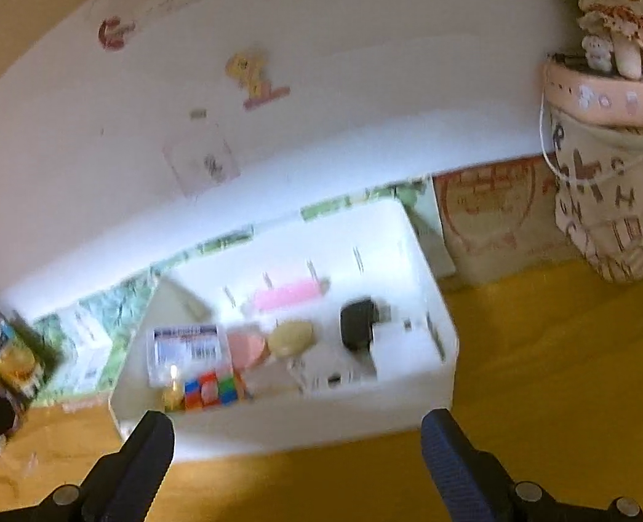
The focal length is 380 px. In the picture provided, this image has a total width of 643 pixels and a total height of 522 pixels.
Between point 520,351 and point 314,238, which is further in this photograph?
point 314,238

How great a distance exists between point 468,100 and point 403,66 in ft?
0.263

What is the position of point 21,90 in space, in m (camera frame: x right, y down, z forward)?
(-0.351, -0.225, 0.317)

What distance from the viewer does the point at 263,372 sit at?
15.25 inches

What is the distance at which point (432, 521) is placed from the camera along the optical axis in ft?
0.713

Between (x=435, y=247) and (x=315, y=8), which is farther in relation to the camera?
(x=435, y=247)

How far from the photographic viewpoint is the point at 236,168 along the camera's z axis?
405 mm

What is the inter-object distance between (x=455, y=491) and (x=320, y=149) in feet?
1.202

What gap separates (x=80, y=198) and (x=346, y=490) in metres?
0.445

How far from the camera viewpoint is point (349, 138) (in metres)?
0.390

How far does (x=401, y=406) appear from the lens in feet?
0.853

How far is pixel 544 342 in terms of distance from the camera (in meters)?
0.307

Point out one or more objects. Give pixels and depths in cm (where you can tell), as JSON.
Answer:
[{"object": "patterned fabric bag", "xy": [638, 199]}, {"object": "white bin", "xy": [312, 433], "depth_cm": 28.1}]

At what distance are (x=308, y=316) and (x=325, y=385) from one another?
12.6cm

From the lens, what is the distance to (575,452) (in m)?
0.216

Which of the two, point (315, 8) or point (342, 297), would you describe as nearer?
point (315, 8)

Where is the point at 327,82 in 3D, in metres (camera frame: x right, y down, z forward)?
(0.008, -0.182, 0.357)

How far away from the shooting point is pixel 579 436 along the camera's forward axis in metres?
0.225
